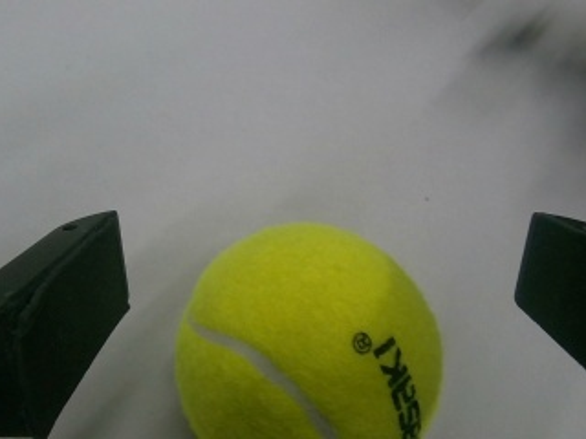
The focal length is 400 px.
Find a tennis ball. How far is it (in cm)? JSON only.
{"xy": [308, 359], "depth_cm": 7.5}
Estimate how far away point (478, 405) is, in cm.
15.0
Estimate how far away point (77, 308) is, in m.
0.073
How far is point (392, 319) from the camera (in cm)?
8.1
